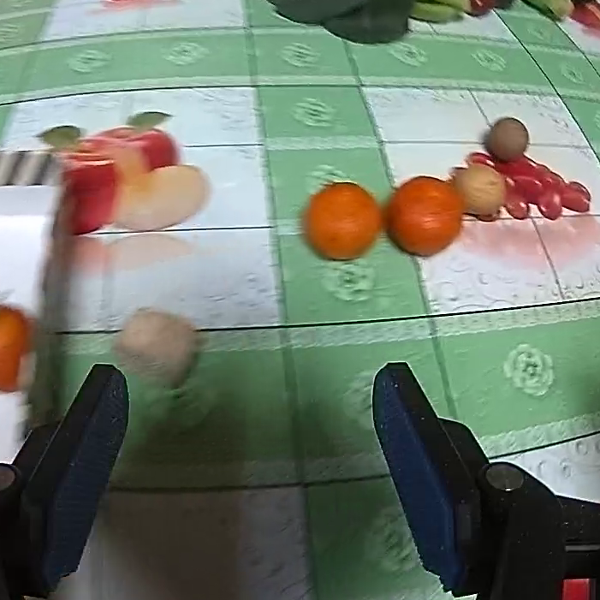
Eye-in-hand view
What's the orange @ (339, 219)'s width? ~3.0 cm
What's the z-distance of the orange @ (339, 219) from the camera? ~19.8 cm
